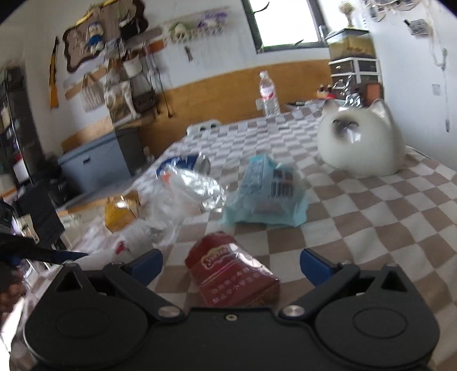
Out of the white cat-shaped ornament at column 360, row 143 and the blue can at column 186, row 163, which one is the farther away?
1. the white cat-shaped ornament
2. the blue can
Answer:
2
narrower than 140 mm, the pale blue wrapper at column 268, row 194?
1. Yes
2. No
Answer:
1
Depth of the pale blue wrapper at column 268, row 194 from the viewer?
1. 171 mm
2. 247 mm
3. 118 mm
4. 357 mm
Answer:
2
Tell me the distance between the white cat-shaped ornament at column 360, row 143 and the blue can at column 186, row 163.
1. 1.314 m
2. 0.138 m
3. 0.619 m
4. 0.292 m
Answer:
4
